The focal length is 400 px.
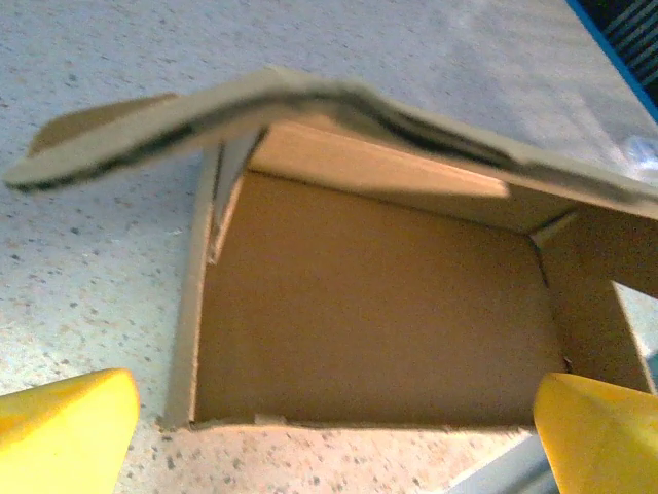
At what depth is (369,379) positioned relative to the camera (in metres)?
0.233

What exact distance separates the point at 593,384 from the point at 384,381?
16.4 centimetres

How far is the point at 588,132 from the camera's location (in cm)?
47.7

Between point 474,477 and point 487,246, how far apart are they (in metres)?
0.164

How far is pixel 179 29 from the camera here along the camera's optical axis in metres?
0.293

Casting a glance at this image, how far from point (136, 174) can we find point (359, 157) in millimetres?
133

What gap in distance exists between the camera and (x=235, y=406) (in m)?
0.199

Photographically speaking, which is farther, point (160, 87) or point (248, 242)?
point (160, 87)

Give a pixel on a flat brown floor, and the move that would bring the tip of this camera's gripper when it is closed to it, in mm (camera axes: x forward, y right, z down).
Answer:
(369,318), offset (156, 24, 10)

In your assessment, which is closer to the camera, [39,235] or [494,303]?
[39,235]

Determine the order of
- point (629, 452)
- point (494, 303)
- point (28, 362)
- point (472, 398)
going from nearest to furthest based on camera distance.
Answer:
point (629, 452)
point (28, 362)
point (472, 398)
point (494, 303)

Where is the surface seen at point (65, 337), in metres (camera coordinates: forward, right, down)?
(0.184, -0.123, 0.042)

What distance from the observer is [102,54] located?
0.847 ft

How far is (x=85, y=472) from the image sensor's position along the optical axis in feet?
0.250

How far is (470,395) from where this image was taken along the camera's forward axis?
0.830 feet

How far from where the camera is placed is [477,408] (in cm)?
25.2

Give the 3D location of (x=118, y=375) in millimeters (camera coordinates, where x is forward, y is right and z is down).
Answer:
(87, -46, 28)

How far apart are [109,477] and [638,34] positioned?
0.851m
